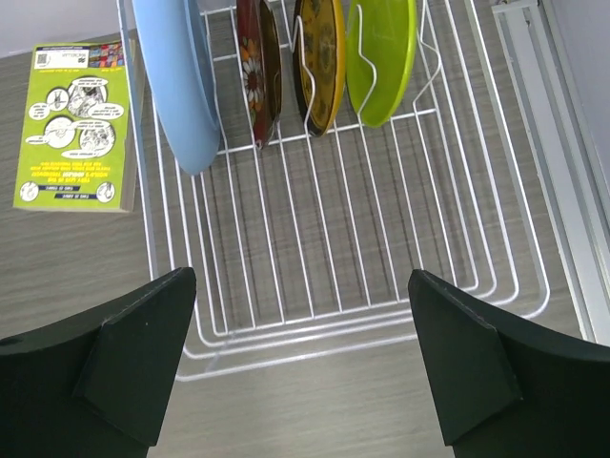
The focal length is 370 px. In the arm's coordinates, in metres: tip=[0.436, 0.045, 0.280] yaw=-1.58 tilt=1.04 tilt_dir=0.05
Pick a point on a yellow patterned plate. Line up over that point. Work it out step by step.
Yellow patterned plate: at (320, 14)
Where the gripper would land: (324, 285)
Error right in the picture ~ 0.000 m
Error up in the picture ~ 0.252 m
Picture right, in the arm's axes = (cos(yaw), sin(yaw)) = (cos(-1.58), sin(-1.58)) = (-0.009, -1.000)
Picture up, in the arm's axes = (-sin(yaw), cos(yaw)) = (1.000, -0.009)
Move = error right * picture right + error up * picture up = 0.000 * (-0.009, -1.000) + 0.252 * (1.000, -0.009) = (0.252, -0.002) m
New position = tip + move = (0.436, 0.045) + (0.252, -0.002) = (0.688, 0.043) m
Length of the move = sqrt(0.252**2 + (-0.002)**2) = 0.252 m
Lined up already (within 0.02 m)? 0.252 >= 0.02, so no
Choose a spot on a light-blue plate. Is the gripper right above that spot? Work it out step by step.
Light-blue plate: at (170, 24)
Where the gripper would land: (324, 285)
Error right in the picture ~ -0.094 m
Error up in the picture ~ 0.163 m
Picture right, in the arm's axes = (cos(yaw), sin(yaw)) = (cos(-1.58), sin(-1.58)) = (-0.009, -1.000)
Picture up, in the arm's axes = (-sin(yaw), cos(yaw)) = (1.000, -0.009)
Move = error right * picture right + error up * picture up = -0.094 * (-0.009, -1.000) + 0.163 * (1.000, -0.009) = (0.164, 0.093) m
New position = tip + move = (0.436, 0.045) + (0.164, 0.093) = (0.600, 0.138) m
Length of the move = sqrt(0.164**2 + 0.093**2) = 0.189 m
Lined up (within 0.02 m)? 0.189 >= 0.02, so no
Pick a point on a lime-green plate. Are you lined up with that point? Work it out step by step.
Lime-green plate: at (388, 19)
Where the gripper would land: (324, 285)
Error right in the picture ~ 0.059 m
Error up in the picture ~ 0.221 m
Picture right, in the arm's axes = (cos(yaw), sin(yaw)) = (cos(-1.58), sin(-1.58)) = (-0.009, -1.000)
Picture up, in the arm's axes = (-sin(yaw), cos(yaw)) = (1.000, -0.009)
Move = error right * picture right + error up * picture up = 0.059 * (-0.009, -1.000) + 0.221 * (1.000, -0.009) = (0.220, -0.061) m
New position = tip + move = (0.436, 0.045) + (0.220, -0.061) = (0.656, -0.016) m
Length of the move = sqrt(0.220**2 + (-0.061)**2) = 0.228 m
Lined up (within 0.02 m)? 0.228 >= 0.02, so no
